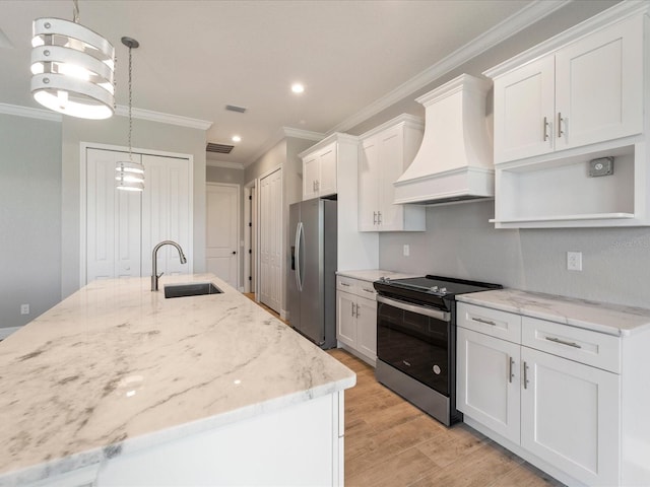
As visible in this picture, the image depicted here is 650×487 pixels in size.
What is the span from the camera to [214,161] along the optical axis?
258 inches

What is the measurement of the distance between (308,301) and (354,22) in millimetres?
2783

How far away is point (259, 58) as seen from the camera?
113 inches

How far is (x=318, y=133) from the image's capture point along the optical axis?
192 inches

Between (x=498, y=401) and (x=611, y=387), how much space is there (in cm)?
62

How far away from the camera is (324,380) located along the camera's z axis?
2.77 feet

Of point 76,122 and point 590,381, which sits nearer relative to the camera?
point 590,381

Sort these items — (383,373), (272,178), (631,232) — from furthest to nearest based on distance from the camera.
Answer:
(272,178)
(383,373)
(631,232)

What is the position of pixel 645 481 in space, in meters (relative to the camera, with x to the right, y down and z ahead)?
(1.51, 1.12, 1.51)

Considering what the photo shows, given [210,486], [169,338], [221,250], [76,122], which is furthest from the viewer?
[221,250]

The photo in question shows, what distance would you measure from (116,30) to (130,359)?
8.82 feet

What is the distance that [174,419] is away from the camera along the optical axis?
0.67 meters

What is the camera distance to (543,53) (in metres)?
1.94

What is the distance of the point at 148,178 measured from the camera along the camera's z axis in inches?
160

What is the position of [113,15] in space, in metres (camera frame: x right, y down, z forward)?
(-1.53, -1.65, 2.32)

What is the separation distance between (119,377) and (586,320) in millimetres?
1929

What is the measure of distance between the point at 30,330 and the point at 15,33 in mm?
2643

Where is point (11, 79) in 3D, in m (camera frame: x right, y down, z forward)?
(-3.16, -1.65, 3.24)

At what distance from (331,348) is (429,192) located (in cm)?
212

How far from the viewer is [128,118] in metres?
3.95

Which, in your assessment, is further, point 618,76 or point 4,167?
point 4,167

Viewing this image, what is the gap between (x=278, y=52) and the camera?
109 inches

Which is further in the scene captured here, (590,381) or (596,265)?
(596,265)
